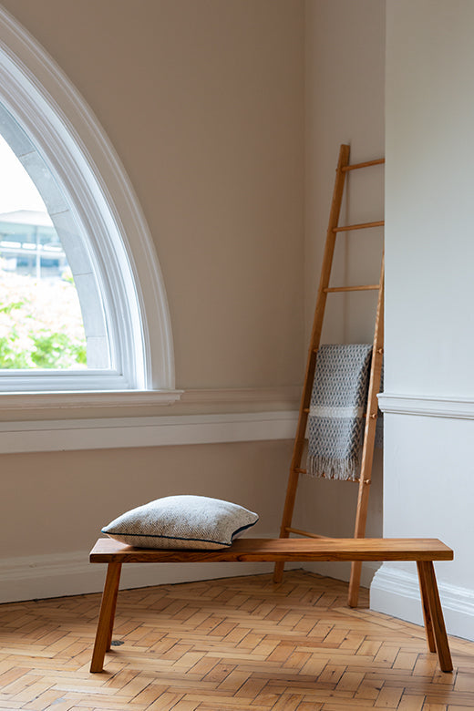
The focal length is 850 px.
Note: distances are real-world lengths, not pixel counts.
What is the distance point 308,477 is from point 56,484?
1.44m

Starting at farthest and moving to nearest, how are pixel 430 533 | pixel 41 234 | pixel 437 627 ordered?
pixel 41 234
pixel 430 533
pixel 437 627

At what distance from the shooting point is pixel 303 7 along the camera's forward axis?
15.6 feet

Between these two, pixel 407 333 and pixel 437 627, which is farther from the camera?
pixel 407 333

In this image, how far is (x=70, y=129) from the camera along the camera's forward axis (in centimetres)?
405

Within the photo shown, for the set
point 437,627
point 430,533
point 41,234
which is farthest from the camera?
point 41,234

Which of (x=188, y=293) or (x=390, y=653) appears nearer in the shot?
(x=390, y=653)

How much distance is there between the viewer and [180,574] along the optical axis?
433cm

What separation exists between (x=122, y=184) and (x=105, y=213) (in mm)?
175

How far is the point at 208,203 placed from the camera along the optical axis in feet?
14.6

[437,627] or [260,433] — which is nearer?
[437,627]

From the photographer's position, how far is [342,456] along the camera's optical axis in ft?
13.5

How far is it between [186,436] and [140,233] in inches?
41.4

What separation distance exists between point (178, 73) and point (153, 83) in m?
0.16

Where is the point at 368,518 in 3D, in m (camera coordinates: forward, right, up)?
(4.30, 0.67, -0.82)

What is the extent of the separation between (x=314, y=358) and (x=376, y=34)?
5.53ft

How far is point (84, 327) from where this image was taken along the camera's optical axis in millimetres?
4312

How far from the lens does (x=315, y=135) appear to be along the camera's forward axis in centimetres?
472

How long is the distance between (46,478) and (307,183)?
2.17 meters

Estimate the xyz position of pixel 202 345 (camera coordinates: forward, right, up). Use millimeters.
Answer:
(4453, -179, 55)

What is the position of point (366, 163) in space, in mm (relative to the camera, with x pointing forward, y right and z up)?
(4277, 655, 967)

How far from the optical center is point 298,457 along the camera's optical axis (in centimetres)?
446

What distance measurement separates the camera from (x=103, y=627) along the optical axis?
118 inches
